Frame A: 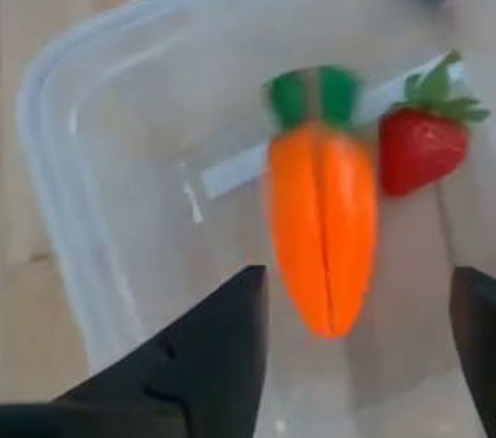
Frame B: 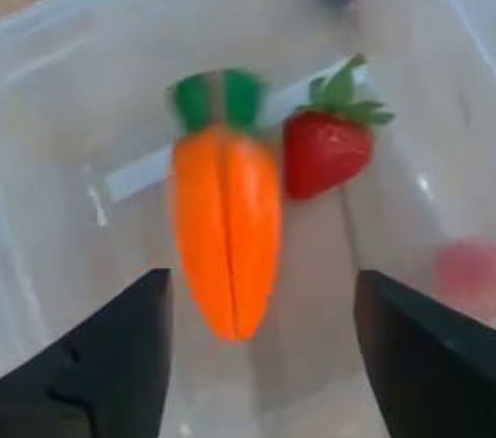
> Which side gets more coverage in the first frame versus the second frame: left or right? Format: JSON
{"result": "left"}
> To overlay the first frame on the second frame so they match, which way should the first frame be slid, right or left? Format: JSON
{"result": "left"}
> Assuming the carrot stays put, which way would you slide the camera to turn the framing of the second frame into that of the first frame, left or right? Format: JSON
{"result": "left"}
